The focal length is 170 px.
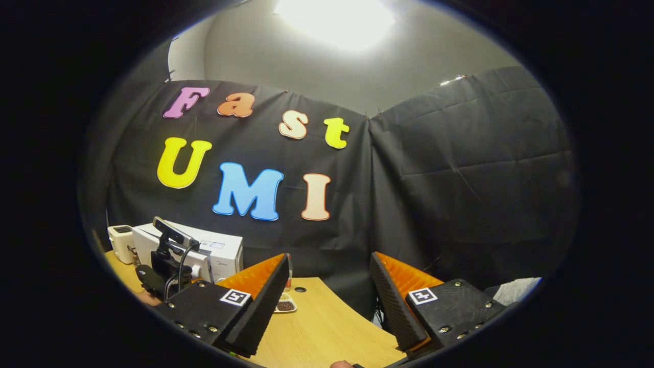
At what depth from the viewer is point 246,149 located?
80.9 cm

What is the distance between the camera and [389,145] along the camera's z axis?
100.8 cm

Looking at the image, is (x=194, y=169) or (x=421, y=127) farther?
(x=421, y=127)

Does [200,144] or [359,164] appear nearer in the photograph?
[200,144]

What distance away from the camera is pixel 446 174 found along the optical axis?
645 millimetres

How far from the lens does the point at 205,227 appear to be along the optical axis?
0.630 meters

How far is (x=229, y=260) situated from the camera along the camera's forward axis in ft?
1.227

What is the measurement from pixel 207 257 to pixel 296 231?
53.4 cm

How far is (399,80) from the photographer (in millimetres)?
1418

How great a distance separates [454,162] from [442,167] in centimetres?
7.6

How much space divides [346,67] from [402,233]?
194.4 centimetres

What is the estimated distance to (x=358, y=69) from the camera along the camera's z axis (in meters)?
1.402

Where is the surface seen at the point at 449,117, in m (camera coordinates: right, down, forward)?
(0.638, -0.418, 0.625)

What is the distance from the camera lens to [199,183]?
0.656 m

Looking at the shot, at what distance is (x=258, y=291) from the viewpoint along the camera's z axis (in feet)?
0.256

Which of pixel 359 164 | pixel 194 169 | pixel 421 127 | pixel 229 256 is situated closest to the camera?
pixel 229 256

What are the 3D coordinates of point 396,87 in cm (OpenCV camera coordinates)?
(80.5, -134.4, 149.9)

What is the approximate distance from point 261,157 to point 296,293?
793mm

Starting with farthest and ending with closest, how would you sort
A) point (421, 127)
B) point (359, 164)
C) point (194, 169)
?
point (359, 164) → point (421, 127) → point (194, 169)

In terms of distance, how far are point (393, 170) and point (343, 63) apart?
1.582 metres

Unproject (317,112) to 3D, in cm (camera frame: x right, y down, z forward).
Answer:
(-8.6, -61.5, 108.1)

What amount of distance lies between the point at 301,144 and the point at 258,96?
0.517m

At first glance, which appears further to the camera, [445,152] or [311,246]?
[311,246]
